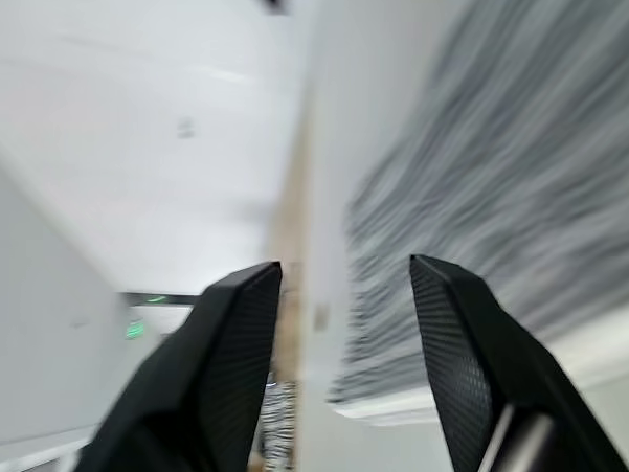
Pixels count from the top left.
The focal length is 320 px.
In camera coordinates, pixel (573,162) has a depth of 0.159 m.
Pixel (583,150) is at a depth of 0.155 m.
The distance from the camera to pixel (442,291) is 0.072 m.
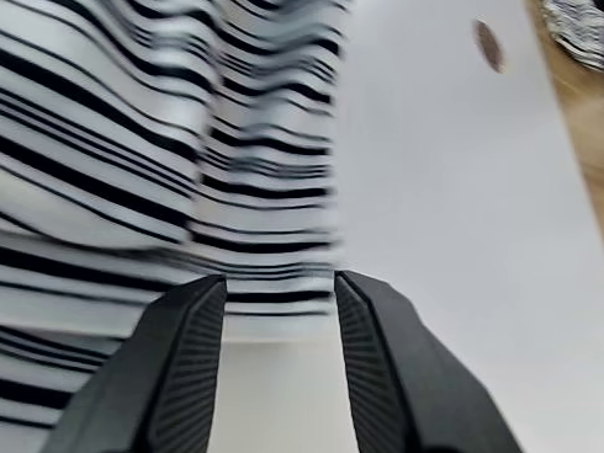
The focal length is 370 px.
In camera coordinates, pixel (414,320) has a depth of 0.072 m.
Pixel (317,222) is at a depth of 0.139 m.
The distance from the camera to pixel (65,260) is 0.097 m.
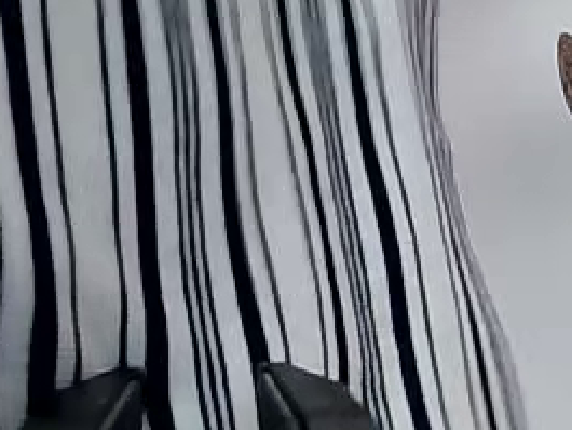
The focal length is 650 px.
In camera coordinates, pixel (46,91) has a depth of 0.104 m.
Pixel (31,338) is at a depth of 0.089 m.
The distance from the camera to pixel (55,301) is 0.093 m.
